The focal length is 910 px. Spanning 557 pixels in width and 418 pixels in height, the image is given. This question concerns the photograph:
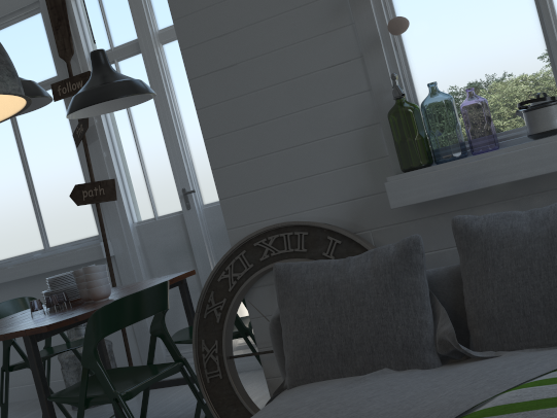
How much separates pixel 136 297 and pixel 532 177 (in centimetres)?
181

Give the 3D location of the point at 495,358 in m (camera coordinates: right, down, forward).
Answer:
(0.74, 0.51, 3.22)

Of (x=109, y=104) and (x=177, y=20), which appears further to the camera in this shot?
(x=109, y=104)

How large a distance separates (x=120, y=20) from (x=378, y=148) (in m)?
3.86

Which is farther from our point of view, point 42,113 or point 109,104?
point 42,113

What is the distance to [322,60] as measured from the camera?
409 cm

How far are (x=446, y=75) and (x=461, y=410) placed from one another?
167 centimetres

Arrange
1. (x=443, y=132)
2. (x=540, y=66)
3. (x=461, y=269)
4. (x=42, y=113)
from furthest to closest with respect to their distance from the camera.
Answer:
(x=443, y=132), (x=42, y=113), (x=540, y=66), (x=461, y=269)

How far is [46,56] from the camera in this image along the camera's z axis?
25.0 ft

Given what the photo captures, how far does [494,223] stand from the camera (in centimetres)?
344

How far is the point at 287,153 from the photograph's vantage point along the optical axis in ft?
13.8

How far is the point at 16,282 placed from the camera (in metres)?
7.98

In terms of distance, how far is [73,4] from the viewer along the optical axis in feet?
24.2

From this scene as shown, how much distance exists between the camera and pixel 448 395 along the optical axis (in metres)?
2.90

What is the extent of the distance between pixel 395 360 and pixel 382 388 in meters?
0.25

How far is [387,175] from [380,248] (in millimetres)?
558

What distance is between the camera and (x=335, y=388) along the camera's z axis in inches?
129

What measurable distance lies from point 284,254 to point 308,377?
2.62 feet

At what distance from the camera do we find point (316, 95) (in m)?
4.12

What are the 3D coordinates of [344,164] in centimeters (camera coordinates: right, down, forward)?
(29, -20, 411)

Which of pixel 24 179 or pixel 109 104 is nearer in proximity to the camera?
pixel 109 104

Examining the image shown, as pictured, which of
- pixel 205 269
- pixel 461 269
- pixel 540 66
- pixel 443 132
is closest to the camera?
pixel 461 269

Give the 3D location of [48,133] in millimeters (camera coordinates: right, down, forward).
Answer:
(-1968, -652, 7699)
